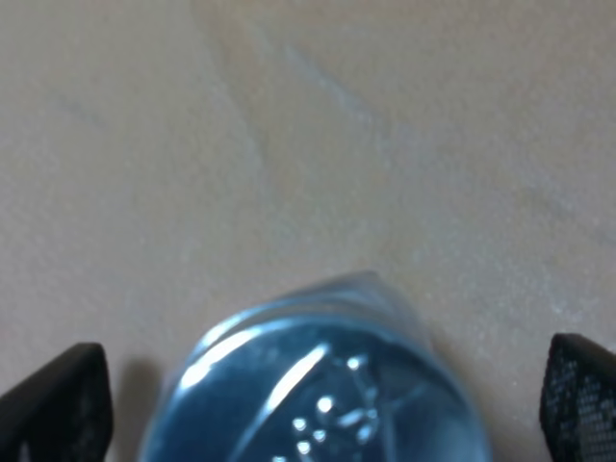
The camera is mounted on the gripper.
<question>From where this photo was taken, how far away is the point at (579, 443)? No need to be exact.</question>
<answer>10 cm</answer>
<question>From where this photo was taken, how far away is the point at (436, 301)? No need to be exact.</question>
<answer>14 cm</answer>
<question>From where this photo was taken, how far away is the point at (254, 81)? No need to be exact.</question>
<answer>14 cm</answer>
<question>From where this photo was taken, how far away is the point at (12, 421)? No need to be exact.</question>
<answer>8 cm</answer>
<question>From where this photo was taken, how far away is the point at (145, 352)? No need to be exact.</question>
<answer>14 cm</answer>
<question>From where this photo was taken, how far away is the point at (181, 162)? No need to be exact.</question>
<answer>14 cm</answer>
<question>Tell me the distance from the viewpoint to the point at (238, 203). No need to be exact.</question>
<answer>14 cm</answer>
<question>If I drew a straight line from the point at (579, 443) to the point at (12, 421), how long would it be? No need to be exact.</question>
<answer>9 cm</answer>
